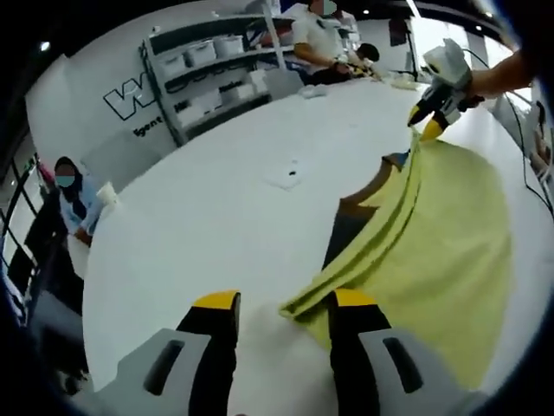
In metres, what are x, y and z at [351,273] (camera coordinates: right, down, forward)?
(0.054, 0.050, 0.126)

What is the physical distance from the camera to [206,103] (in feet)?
5.642

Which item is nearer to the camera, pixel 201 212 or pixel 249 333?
pixel 249 333

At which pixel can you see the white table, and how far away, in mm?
[216, 224], 232 mm

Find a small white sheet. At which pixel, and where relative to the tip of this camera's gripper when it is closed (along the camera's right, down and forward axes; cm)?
(290, 173), offset (1.8, -10.2, 15.5)

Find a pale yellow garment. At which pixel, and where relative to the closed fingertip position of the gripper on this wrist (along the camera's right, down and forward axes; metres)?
(433,251), offset (0.139, -0.011, -0.006)

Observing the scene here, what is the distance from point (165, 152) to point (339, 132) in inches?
87.50

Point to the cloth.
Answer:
(450, 208)

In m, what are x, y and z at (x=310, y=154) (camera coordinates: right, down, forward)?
(0.053, -0.093, 0.312)

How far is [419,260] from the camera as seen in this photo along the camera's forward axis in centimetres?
11.9

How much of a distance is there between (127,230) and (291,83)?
217.3cm

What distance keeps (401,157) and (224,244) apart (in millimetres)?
284

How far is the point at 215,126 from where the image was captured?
6.928 ft

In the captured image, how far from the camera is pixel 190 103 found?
160.2 centimetres

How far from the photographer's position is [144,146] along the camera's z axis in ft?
2.700

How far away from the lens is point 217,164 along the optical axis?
38.3 cm

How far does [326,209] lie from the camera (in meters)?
0.206

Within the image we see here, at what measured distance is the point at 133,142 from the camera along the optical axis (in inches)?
29.31

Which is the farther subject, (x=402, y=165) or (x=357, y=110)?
(x=357, y=110)

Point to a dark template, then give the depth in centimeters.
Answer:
(344,236), 16.5 centimeters

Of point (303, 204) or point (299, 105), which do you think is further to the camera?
point (299, 105)

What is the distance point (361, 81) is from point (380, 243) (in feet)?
4.862

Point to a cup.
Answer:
(107,191)
